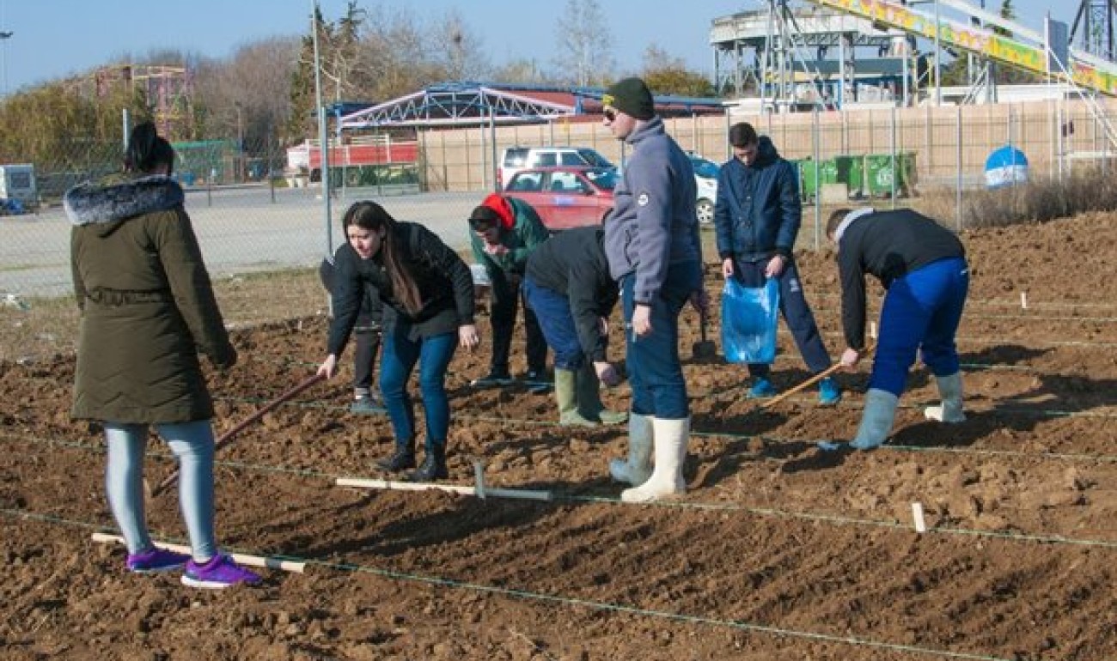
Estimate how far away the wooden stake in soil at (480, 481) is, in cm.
718.8
